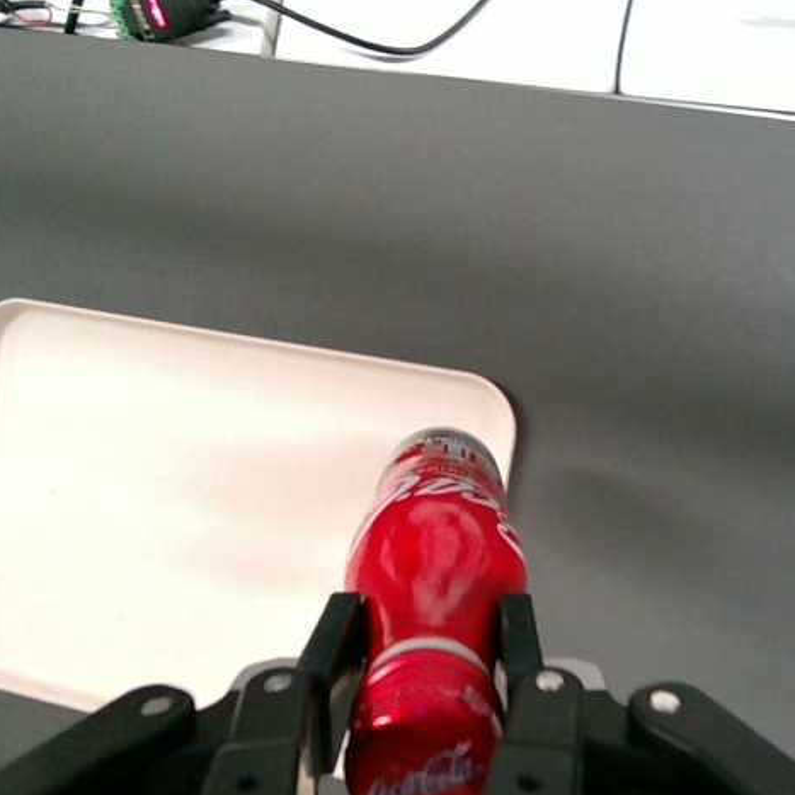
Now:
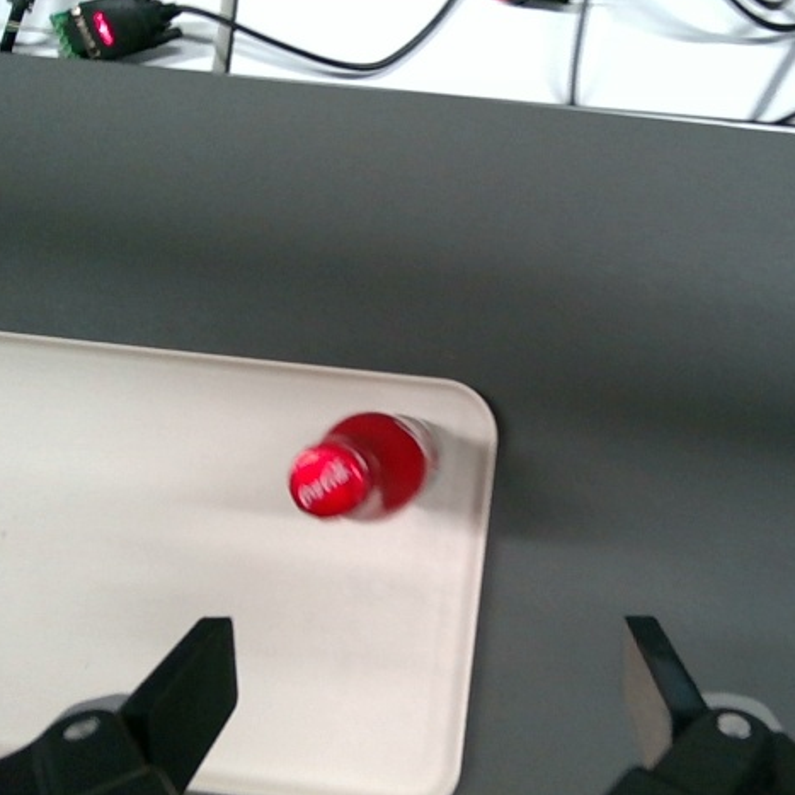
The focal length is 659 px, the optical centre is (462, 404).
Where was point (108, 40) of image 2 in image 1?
[161, 22]
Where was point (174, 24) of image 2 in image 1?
[223, 7]
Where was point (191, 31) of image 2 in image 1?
[240, 14]
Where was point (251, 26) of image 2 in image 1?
[297, 10]
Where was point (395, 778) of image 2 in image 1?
hidden
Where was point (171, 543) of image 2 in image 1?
[201, 513]
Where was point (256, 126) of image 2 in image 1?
[296, 111]
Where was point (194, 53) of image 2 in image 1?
[243, 36]
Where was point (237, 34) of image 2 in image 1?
[284, 18]
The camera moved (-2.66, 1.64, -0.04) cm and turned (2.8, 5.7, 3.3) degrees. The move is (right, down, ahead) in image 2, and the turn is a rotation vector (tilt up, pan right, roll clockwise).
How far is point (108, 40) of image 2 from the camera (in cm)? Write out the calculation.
In image 1: (161, 22)
Lens distortion: small
Without the rotation = (161, 22) rotated by (-2.8, -5.7, -3.3) degrees = (66, 65)
Parallax in x = 66 - 108 = -42 px
Pixels from centre = 66 - 462 = -396 px
Depth = (focal length * move right - pixels from centre * move ahead) / parallax = (659 * (-2.66) - (-396) * (-0.04)) / (-42) = (-1752.94 - 15.84) / (-42) = -1768.78 / (-42) = 42.1 cm
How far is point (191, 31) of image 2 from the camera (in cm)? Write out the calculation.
In image 1: (240, 14)
Lens distortion: small
Without the rotation = (240, 14) rotated by (-2.8, -5.7, -3.3) degrees = (150, 57)
Parallax in x = 150 - 191 = -41 px
Pixels from centre = 150 - 462 = -312 px
Depth = (focal length * move right - pixels from centre * move ahead) / parallax = (659 * (-2.66) - (-312) * (-0.04)) / (-41) = (-1752.94 - 12.48) / (-41) = -1765.42 / (-41) = 43.1 cm
